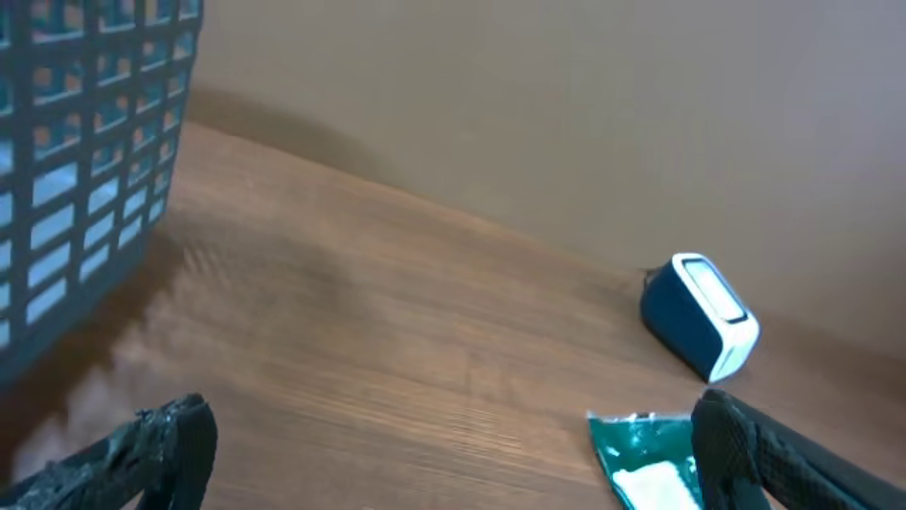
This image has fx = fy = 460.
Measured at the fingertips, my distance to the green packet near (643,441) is 32 centimeters.
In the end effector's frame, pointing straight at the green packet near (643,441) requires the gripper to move down.
